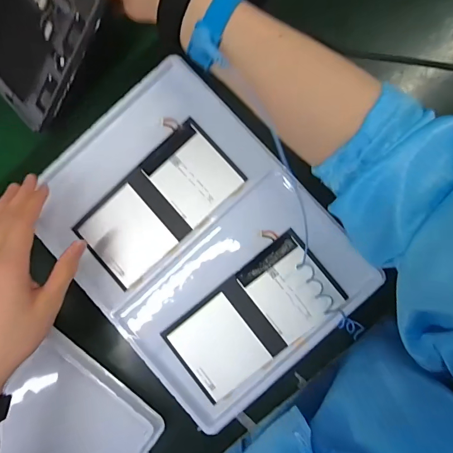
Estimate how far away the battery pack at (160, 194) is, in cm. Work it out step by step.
Edge pixels: (99, 260), (220, 150)
Real size ≈ 17.4 cm
Size in the image = √((220 - 99)² + (260 - 150)²) = 164 px
Focal length ≈ 370 px
Distance = focal length · real size / size in the image = 370 · 17.4 / 164 = 39.3 cm
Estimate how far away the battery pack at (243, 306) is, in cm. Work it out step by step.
Edge pixels: (186, 370), (319, 264)
Real size ≈ 17.3 cm
Size in the image = √((319 - 186)² + (370 - 264)²) = 170 px
Distance = focal length · real size / size in the image = 370 · 17.3 / 170 = 37.7 cm
